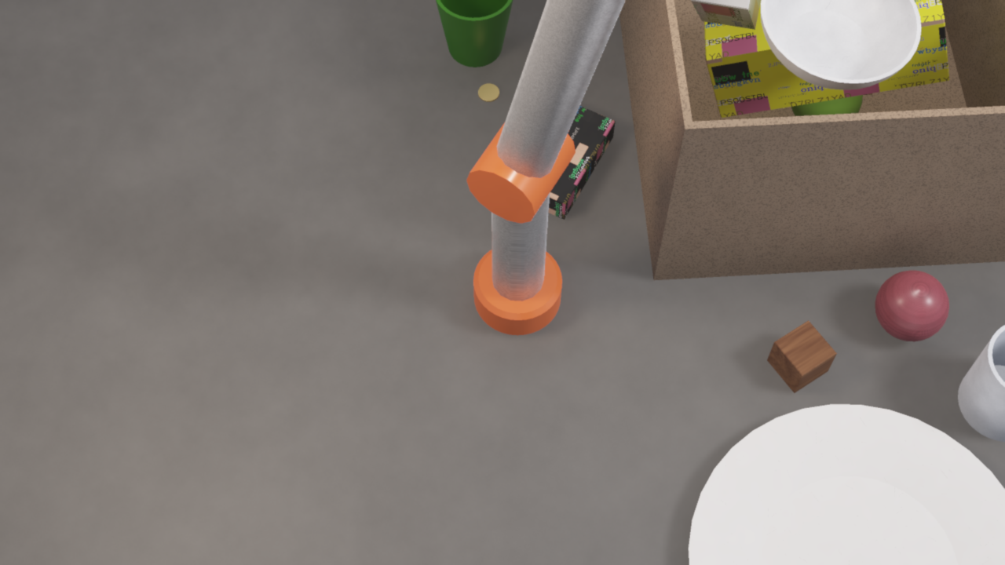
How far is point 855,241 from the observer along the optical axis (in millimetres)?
1144

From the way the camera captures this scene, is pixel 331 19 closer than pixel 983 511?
No

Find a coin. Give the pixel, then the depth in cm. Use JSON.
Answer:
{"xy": [488, 92], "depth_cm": 126.6}

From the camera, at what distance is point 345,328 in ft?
3.800

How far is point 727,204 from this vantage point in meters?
1.080

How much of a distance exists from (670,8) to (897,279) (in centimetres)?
28.7

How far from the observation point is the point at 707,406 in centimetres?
112.7

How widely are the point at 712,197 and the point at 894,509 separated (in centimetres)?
27.4

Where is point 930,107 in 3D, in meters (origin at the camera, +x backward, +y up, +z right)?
(-1.260, 0.153, 0.376)

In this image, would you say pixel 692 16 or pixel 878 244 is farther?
pixel 692 16

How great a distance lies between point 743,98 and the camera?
3.883 ft

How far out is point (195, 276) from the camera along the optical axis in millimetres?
1180

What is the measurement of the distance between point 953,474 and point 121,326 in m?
0.663

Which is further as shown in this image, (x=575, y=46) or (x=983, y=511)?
(x=983, y=511)

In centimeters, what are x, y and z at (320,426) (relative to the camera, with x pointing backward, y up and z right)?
(-111.8, -11.2, -14.2)

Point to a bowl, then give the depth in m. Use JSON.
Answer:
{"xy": [842, 38], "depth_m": 1.113}

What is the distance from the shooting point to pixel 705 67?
1.280 metres

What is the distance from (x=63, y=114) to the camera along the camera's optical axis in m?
1.255

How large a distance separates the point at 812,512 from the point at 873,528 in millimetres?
46
